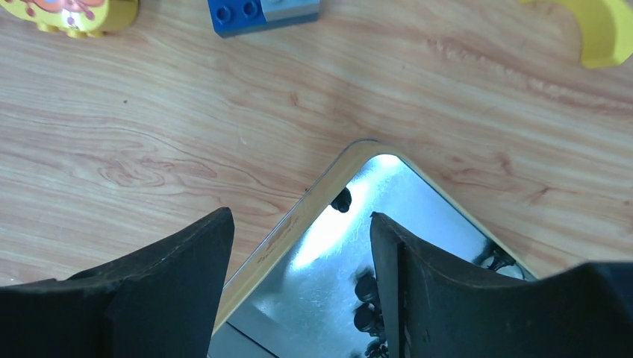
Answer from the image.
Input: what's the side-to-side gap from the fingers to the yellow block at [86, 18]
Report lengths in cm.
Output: left by 11.9 cm
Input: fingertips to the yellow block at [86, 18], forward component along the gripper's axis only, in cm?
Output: about 9.7 cm
